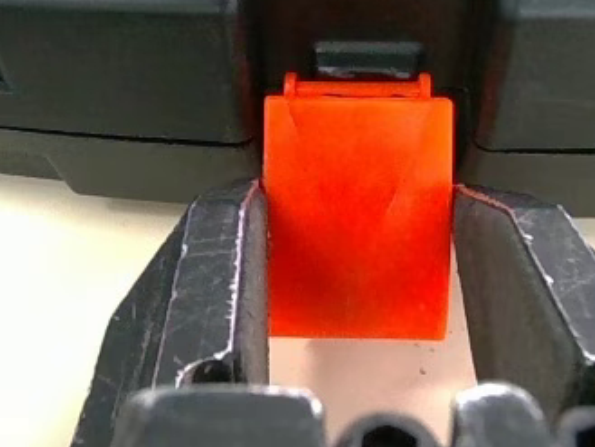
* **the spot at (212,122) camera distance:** 11 cm
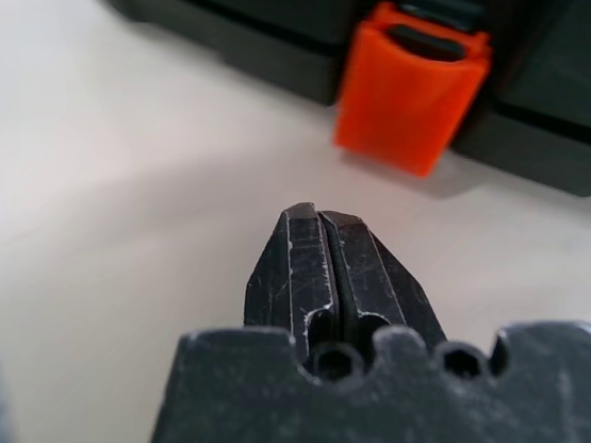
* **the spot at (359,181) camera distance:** 12 cm
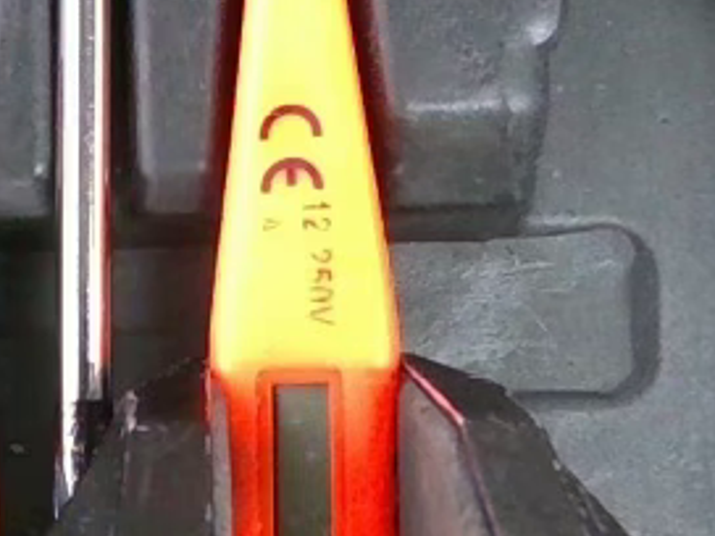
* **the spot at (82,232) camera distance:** 10 cm
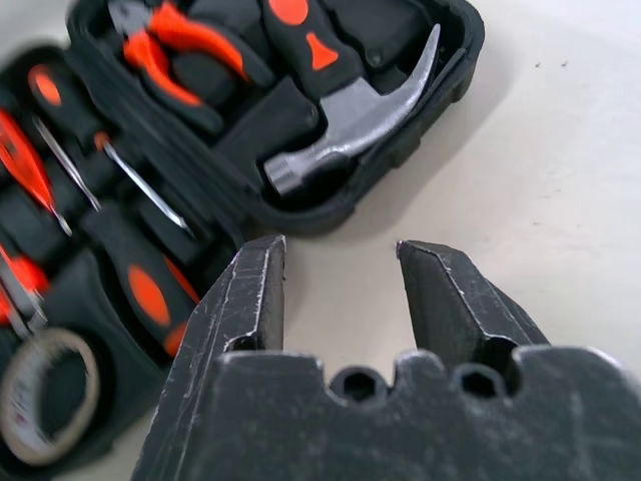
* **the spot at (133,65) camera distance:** 22 cm
